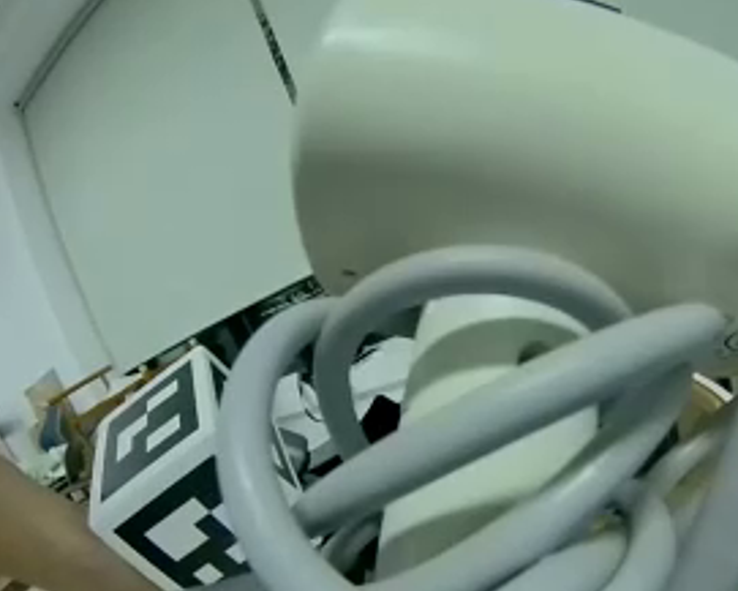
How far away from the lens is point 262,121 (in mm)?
1565

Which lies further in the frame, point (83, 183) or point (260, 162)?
point (83, 183)

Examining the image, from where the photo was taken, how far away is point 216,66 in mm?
1593

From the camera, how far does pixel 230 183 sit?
167.0 cm

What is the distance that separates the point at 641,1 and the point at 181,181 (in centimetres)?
184.1

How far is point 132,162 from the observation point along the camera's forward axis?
73.03 inches

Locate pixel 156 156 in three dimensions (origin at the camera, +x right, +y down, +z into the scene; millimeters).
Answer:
(-955, -628, 1790)

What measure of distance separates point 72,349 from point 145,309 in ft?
1.88

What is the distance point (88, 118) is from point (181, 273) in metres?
1.01

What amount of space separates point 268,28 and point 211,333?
1.32 m

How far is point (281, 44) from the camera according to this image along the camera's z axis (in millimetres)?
1477

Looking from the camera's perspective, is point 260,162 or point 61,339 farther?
point 61,339

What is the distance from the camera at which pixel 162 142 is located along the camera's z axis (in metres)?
1.76

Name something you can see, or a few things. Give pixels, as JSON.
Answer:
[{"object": "looped grey cord", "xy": [674, 562]}]

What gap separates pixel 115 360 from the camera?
2.22 m

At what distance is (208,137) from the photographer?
1.67m

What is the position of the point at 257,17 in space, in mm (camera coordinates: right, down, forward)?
(-458, -1077, 1493)
